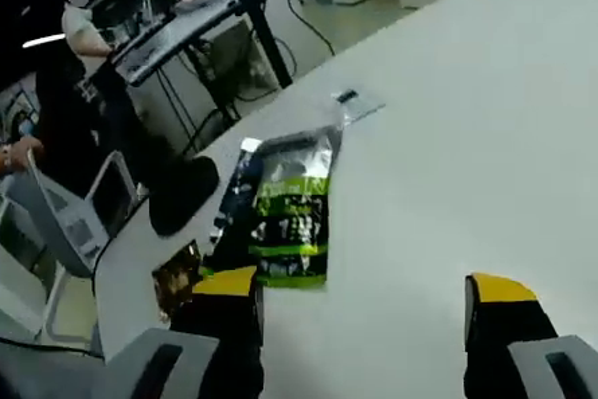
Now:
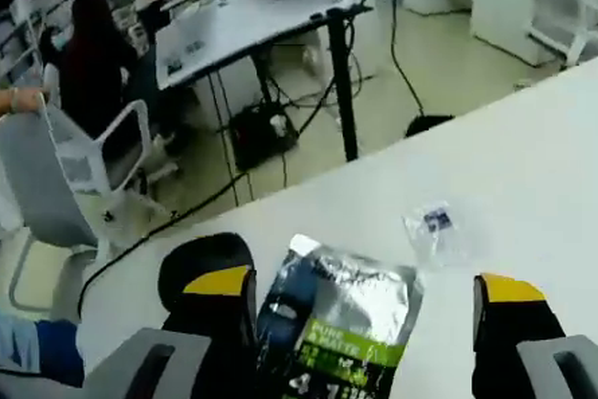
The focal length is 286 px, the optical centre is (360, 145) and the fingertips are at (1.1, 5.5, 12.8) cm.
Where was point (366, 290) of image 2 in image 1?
[299, 151]
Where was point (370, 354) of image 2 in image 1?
[307, 187]
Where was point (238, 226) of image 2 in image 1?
[206, 153]
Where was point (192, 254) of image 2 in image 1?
[173, 180]
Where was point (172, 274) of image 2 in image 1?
[162, 209]
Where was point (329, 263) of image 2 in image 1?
[271, 146]
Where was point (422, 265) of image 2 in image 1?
[338, 122]
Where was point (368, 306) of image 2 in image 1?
[302, 159]
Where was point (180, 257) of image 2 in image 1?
[165, 187]
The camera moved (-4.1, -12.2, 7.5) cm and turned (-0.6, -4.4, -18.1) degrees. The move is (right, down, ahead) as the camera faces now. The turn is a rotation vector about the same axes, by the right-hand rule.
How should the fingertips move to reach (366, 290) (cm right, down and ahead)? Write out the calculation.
Match in image 1: (299, 151)
Lens distortion: too large to triangulate
Estimated depth ~ 19.8 cm
Right of the camera ~ 0.4 cm
Down from the camera ~ 11.2 cm
Offset = (right, down, depth) - fingertips = (0.4, 11.2, 19.8) - (1.1, 5.5, 12.8) = (-0.7, 5.7, 7.0) cm
Between the fingers? no
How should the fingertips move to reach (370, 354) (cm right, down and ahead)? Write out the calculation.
Match in image 1: (307, 187)
Lens distortion: too large to triangulate
Estimated depth ~ 15.8 cm
Right of the camera ~ 0.7 cm
Down from the camera ~ 14.4 cm
Offset = (right, down, depth) - fingertips = (0.7, 14.4, 15.8) - (1.1, 5.5, 12.8) = (-0.4, 8.9, 3.0) cm
Between the fingers? no
